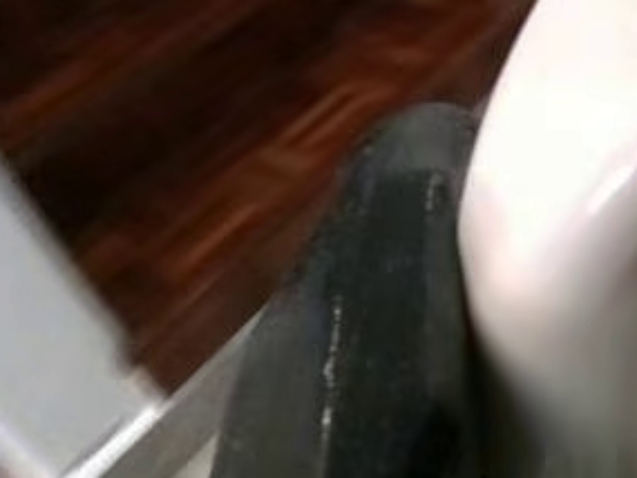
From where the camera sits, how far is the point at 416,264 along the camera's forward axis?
0.065 meters

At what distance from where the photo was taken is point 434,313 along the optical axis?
0.061 meters

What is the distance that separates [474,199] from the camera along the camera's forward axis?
64 mm

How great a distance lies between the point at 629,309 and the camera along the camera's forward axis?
5.7 centimetres

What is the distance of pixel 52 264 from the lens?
0.983m

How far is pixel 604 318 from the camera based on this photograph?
0.057 metres
